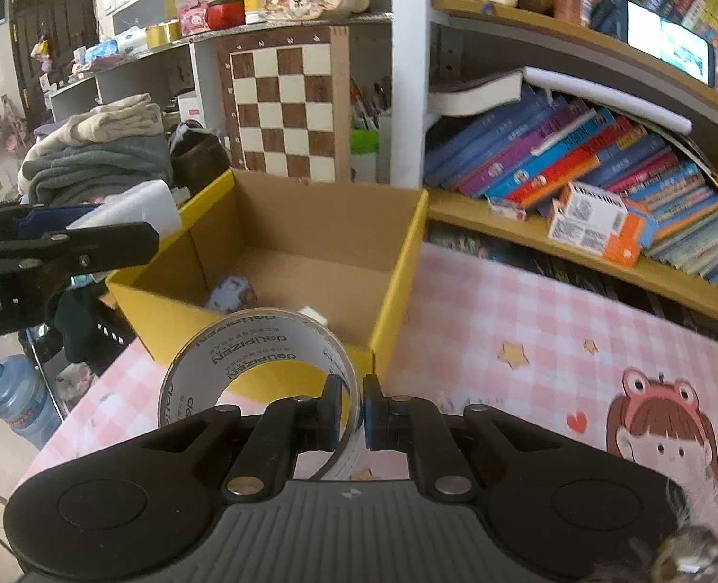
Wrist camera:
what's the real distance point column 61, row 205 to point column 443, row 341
49.2 cm
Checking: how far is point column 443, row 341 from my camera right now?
35.7 cm
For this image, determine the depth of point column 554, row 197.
44.4 cm
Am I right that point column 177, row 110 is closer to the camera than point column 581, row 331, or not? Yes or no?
no
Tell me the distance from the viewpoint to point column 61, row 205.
31.9 cm
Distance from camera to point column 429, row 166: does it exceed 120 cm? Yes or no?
no
